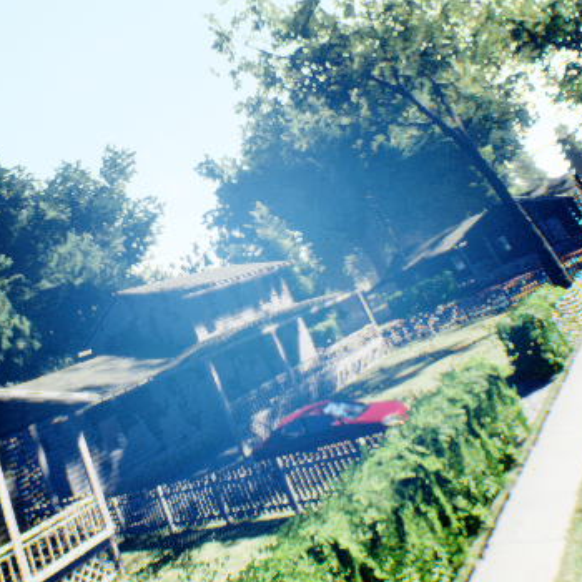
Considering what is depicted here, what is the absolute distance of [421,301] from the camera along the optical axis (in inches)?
2083

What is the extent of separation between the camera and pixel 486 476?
435 inches

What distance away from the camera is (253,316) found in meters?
35.4

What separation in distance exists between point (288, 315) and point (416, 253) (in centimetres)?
3946

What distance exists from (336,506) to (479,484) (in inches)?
137

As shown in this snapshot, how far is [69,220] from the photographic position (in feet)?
152

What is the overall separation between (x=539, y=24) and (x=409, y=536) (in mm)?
54474

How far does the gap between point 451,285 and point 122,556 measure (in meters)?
41.1

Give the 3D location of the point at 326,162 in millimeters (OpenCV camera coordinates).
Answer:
(4891, -18832, 76603)

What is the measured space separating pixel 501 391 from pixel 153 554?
398 inches

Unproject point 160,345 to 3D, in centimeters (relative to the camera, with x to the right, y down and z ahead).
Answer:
(-804, 315, 3240)

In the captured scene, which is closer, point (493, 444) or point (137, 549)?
point (493, 444)

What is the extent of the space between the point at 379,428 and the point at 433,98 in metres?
70.2

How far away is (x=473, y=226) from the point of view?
56022 millimetres

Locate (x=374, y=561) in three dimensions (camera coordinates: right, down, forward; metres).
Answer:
(0.95, 3.30, 7.68)

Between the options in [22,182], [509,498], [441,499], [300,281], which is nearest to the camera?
[441,499]

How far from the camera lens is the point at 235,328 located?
106 feet

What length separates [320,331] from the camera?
5975 centimetres

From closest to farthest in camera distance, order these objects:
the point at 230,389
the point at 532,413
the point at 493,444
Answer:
the point at 493,444, the point at 532,413, the point at 230,389

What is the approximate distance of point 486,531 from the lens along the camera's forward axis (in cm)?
973

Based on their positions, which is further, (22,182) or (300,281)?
(300,281)

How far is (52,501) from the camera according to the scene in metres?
16.9

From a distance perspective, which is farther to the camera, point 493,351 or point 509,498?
point 493,351
